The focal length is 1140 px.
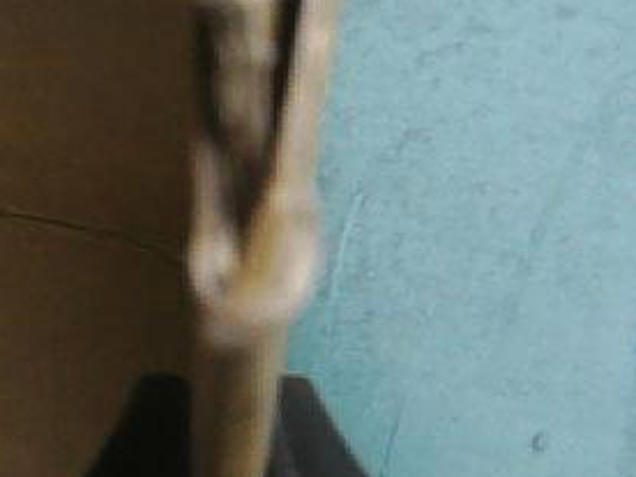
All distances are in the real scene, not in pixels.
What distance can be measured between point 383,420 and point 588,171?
7.6 centimetres

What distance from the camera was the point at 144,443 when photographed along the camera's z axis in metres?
0.102

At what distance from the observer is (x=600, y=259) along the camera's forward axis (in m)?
0.273

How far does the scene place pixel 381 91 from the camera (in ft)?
0.897

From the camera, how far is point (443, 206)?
0.271 m

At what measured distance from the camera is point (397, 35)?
27.6 centimetres

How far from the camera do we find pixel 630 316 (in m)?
0.272

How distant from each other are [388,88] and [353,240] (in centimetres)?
3.8

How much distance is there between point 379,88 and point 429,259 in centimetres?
4.2

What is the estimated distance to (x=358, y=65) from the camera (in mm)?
274

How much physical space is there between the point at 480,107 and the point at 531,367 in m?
0.062

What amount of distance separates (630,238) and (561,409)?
4.3 cm

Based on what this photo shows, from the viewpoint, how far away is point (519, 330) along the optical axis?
0.270 metres

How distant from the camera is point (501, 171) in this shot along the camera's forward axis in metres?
0.273

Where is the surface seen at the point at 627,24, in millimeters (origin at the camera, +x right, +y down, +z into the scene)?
(74, -52, 281)

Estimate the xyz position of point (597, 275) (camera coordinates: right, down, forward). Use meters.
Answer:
(0.064, 0.008, 0.273)

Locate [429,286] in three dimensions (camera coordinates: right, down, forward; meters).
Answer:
(0.026, 0.011, 0.269)
